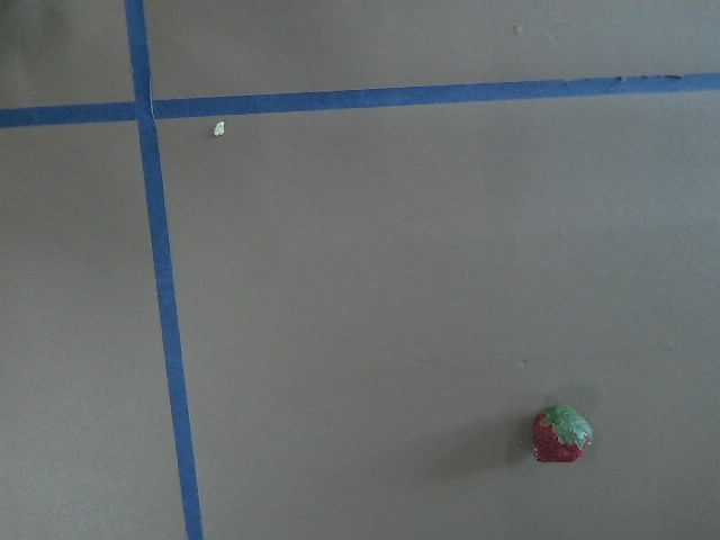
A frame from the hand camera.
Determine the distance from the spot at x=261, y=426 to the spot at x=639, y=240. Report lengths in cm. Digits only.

25.0

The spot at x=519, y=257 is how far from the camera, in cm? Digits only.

30.6

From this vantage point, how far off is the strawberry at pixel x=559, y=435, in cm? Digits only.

29.6

